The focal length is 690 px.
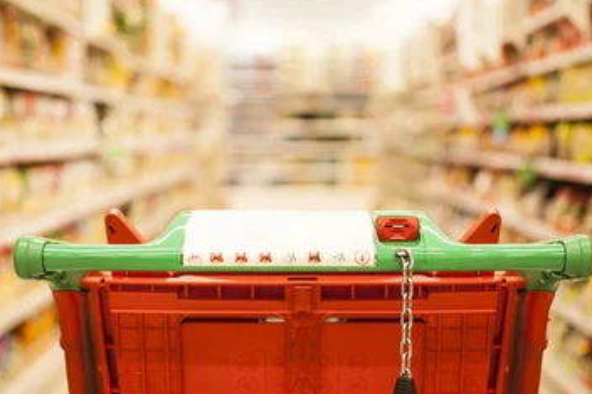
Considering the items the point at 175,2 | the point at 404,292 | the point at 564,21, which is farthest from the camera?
the point at 175,2

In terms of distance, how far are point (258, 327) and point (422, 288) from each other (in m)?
0.28

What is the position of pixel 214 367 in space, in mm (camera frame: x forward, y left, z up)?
(1153, 137, -287)

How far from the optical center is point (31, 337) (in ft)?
12.2

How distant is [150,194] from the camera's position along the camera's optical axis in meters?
6.72

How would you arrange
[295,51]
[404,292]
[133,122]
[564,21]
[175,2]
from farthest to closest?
[295,51] > [175,2] > [133,122] > [564,21] > [404,292]

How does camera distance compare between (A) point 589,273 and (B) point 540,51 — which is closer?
(A) point 589,273

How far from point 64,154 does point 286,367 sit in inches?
127

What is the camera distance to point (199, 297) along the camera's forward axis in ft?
3.76

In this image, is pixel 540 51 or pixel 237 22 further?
pixel 237 22

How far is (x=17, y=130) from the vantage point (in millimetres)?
3424

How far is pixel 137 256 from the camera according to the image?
1099 mm

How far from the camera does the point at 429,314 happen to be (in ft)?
3.65

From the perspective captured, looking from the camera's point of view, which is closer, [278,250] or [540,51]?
[278,250]

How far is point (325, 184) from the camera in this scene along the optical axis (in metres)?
11.2

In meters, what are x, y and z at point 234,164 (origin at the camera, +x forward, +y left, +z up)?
(11.20, 1.00, 0.53)

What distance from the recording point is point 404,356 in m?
1.04

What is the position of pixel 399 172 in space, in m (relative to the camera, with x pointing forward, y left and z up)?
(9.22, -1.38, 0.32)

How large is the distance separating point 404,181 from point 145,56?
160 inches

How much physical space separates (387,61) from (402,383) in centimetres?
824

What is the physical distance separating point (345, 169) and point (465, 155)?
5233mm

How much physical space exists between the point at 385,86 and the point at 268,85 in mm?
2631

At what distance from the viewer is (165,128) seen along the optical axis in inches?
277
